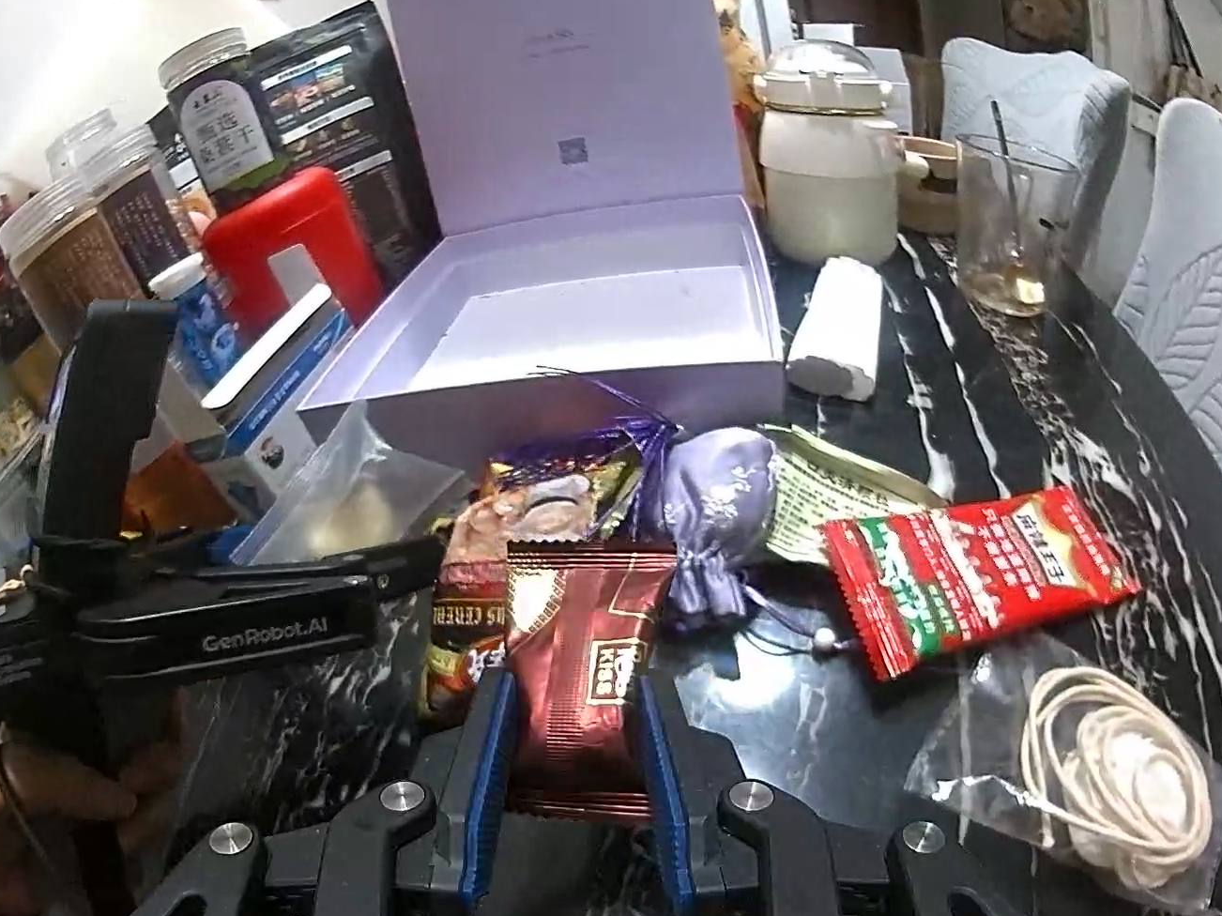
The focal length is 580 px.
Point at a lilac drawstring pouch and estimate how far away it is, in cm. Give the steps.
Pixel: (716, 481)
Opposite edges: (661, 528), (765, 528)
Size in pixels = 765 − 661 = 104 px
True size ≈ 3.4 cm
Depth = focal length × true size ÷ size in pixels = 580 × 3.4 ÷ 104 = 19.0 cm
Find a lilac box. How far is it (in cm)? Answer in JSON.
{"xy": [559, 143], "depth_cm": 32.8}
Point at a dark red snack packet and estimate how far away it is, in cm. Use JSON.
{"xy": [580, 604], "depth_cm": 13.1}
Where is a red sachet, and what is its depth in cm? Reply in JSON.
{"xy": [929, 584], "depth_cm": 15.9}
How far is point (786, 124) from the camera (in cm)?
27.9
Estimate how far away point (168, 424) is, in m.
0.227
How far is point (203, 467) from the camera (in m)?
0.247
